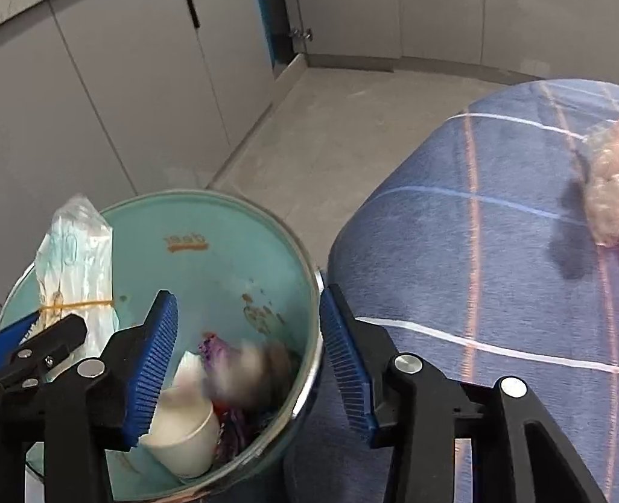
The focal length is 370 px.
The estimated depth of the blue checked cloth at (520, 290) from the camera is 0.16 metres.
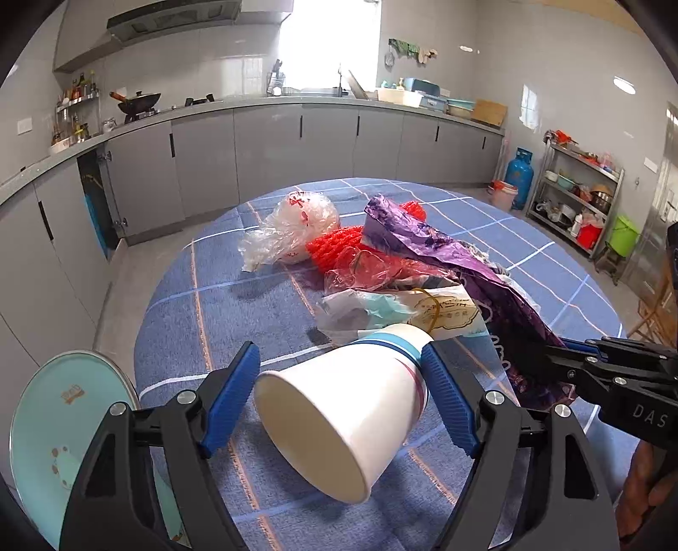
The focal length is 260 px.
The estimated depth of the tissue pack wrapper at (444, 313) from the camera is 0.16 metres.
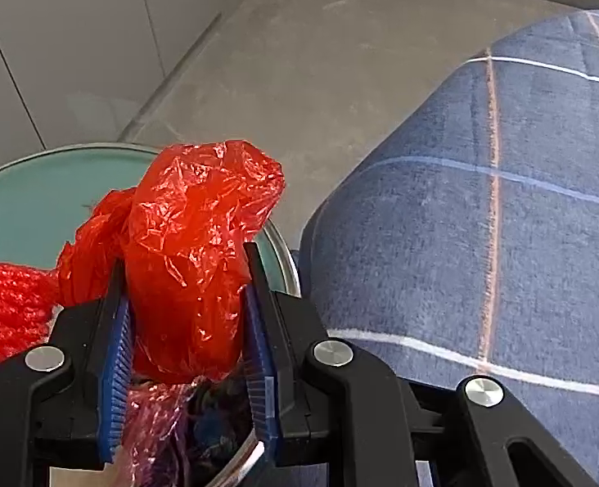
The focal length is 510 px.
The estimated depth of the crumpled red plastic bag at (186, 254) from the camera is 0.10 metres.
